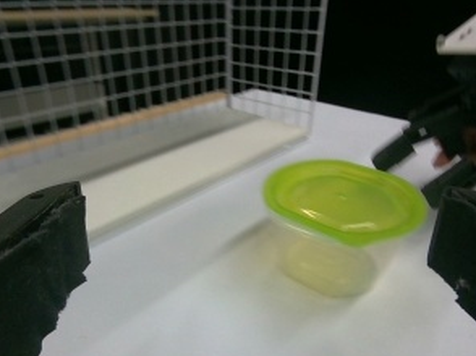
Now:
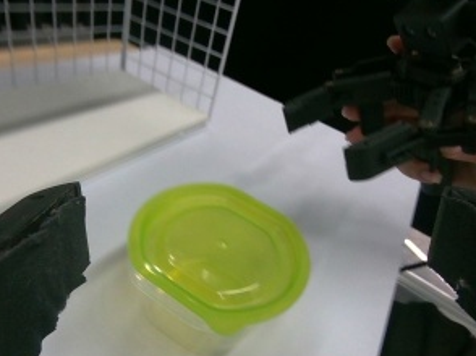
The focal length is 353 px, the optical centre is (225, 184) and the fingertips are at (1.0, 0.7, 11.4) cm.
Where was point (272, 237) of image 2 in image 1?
[385, 190]
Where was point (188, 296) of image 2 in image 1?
[320, 225]
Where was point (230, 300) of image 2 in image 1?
[355, 229]
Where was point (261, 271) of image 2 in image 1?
[378, 211]
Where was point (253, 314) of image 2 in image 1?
[378, 235]
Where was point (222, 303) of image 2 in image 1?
[348, 229]
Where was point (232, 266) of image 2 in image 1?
[352, 209]
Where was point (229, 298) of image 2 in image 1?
[354, 228]
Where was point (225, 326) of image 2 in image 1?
[355, 241]
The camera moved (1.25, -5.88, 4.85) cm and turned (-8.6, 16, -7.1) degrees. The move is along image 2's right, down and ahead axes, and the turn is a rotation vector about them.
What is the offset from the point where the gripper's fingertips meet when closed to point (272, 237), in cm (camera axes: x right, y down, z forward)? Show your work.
Same point in image 1: (385, 190)
Lens distortion: small
Without the rotation = (385, 190) rotated by (8.6, -16, 7.1) degrees = (279, 151)
Shift in y = 151 - 237 = -86 px
Pixels from centre = 151 - 184 = -33 px
Depth = (focal length · move down - pixels from centre · move ahead) / shift = (353 · (-5.88) - (-33) · 4.85) / (-86) = (-2075.64 - (-160.05)) / (-86) = -1915.59 / (-86) = 22.3 cm
Right of the camera = (x - centre x) · depth / focal length = (272 - 225) · 22.3 / 353 = 3.0 cm
Down from the camera = (y - centre y) · depth / focal length = (237 - 184) · 22.3 / 353 = 3.3 cm
From the fingertips = (right, down, depth) - fingertips = (3.0, 3.3, 22.3) - (1.0, 0.7, 11.4) = (2.0, 2.6, 10.9) cm
Between the fingers? no
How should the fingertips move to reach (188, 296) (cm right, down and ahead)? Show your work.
Same point in image 1: (320, 225)
Lens distortion: small
Without the rotation = (320, 225) rotated by (8.6, -16, 7.1) degrees = (217, 176)
Shift in y = 176 - 296 = -120 px
Pixels from centre = 176 - 184 = -8 px
Depth = (focal length · move down - pixels from centre · move ahead) / shift = (353 · (-5.88) - (-8) · 4.85) / (-120) = (-2075.64 - (-38.8)) / (-120) = -2036.84 / (-120) = 17.0 cm
Right of the camera = (x - centre x) · depth / focal length = (188 - 225) · 17.0 / 353 = -1.8 cm
Down from the camera = (y - centre y) · depth / focal length = (296 - 184) · 17.0 / 353 = 5.4 cm
From the fingertips = (right, down, depth) - fingertips = (-1.8, 5.4, 17.0) - (1.0, 0.7, 11.4) = (-2.8, 4.7, 5.6) cm
Between the fingers? no
